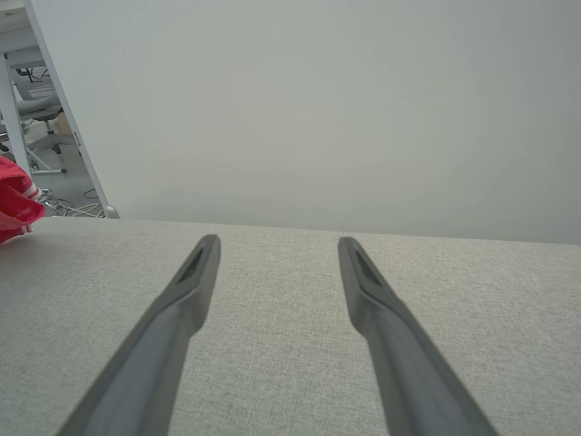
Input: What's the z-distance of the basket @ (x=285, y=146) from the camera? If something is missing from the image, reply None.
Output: None
